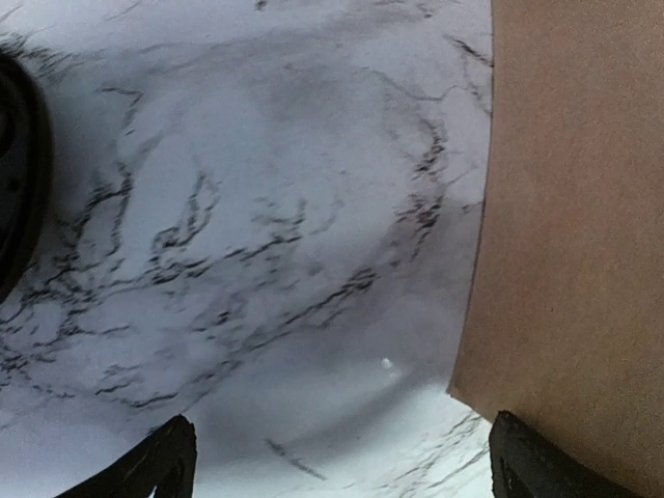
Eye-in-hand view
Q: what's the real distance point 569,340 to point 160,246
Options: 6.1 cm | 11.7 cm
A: 11.7 cm
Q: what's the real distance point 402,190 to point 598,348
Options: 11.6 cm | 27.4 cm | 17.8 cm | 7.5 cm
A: 7.5 cm
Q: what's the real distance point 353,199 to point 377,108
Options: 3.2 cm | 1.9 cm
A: 3.2 cm
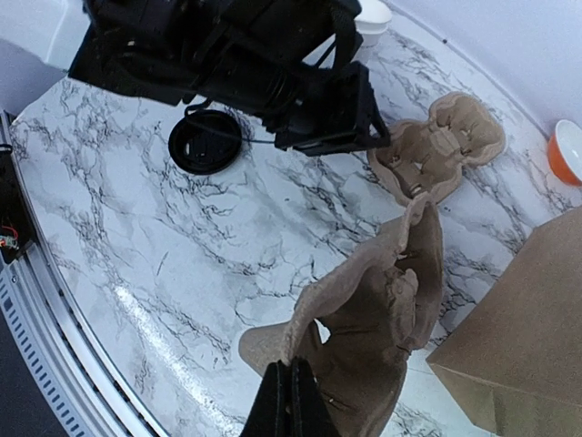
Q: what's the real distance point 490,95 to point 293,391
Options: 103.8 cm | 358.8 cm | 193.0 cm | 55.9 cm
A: 55.9 cm
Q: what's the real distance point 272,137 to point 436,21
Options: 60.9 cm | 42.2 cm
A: 42.2 cm
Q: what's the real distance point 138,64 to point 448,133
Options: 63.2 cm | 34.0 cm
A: 34.0 cm
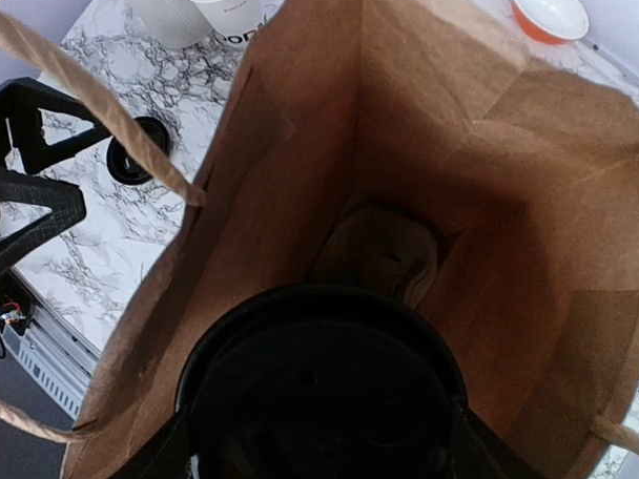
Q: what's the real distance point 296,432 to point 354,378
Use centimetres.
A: 2.0 cm
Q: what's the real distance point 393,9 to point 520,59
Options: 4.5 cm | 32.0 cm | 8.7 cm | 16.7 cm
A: 4.5 cm
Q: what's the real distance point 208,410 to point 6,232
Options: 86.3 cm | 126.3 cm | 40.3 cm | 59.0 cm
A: 59.0 cm
